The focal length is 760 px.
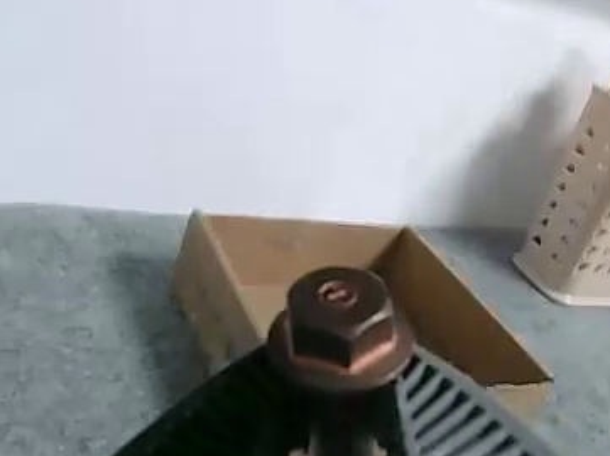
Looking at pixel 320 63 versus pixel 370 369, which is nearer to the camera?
pixel 370 369

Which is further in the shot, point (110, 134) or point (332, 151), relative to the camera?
point (332, 151)

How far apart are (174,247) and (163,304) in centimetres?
6.9

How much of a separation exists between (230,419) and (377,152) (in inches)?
20.08

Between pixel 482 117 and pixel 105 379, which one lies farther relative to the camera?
pixel 482 117

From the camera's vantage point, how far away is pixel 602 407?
0.50 metres

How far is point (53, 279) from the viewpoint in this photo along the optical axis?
437mm

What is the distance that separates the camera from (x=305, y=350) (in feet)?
0.38

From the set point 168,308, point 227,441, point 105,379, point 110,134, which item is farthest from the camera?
point 110,134

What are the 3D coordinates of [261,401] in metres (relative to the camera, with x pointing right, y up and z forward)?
(-0.006, -0.025, 0.113)

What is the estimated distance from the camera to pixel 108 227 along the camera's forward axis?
0.51 metres

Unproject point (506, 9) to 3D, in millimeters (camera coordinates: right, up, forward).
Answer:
(157, 171, 588)

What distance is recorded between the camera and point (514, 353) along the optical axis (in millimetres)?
436

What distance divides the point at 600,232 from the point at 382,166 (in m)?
0.18

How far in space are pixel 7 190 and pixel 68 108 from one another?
0.06 metres

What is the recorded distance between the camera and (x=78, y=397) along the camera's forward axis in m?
0.36

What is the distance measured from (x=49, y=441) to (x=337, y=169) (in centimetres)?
32.4

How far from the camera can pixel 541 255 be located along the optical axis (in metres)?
0.65

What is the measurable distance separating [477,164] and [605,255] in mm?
134

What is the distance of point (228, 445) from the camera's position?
103 millimetres

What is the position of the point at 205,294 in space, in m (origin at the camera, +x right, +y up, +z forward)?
(-0.055, -0.037, 0.426)

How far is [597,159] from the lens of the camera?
60.0 centimetres

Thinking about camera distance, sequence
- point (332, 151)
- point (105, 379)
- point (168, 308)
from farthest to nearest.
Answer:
point (332, 151), point (168, 308), point (105, 379)
